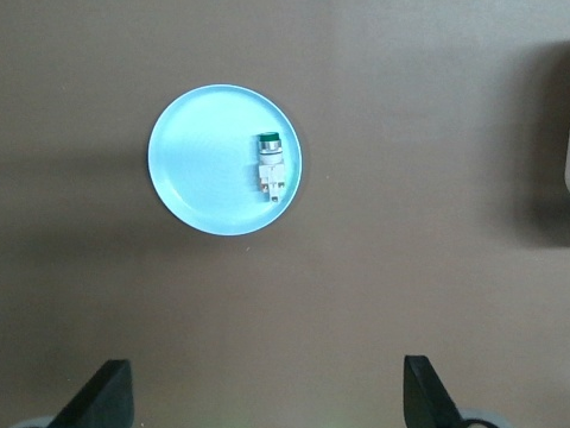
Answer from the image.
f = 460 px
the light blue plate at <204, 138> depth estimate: 56 cm.
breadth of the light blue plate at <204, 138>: 18 cm.
